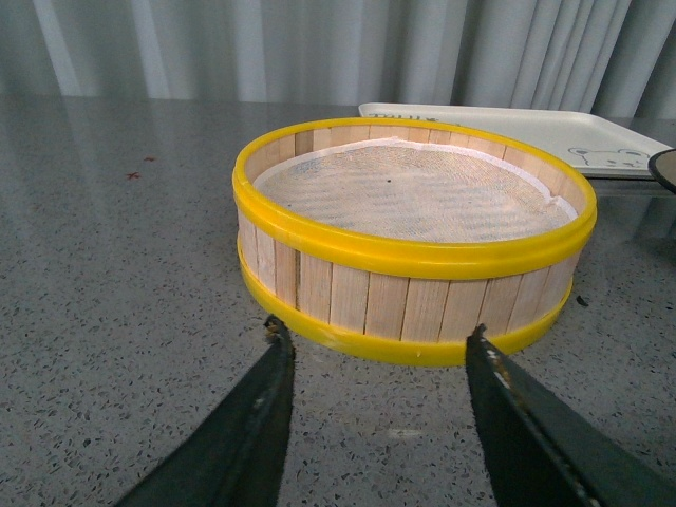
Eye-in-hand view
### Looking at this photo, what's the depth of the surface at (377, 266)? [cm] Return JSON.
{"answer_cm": 17.9}

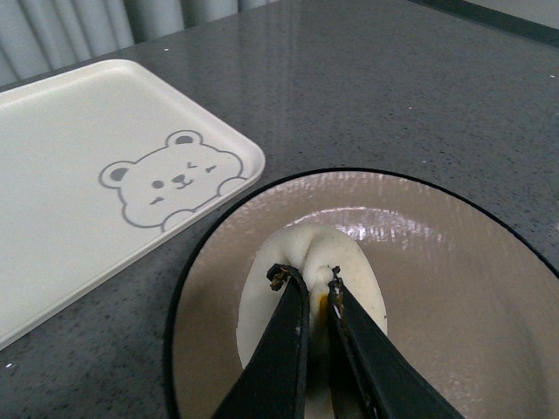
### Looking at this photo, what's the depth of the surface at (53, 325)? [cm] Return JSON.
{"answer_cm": 21.2}

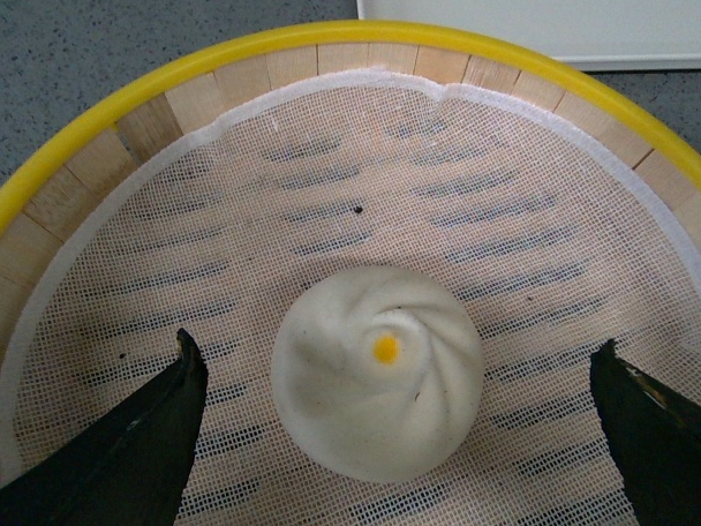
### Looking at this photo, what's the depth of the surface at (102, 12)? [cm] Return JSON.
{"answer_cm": 24.1}

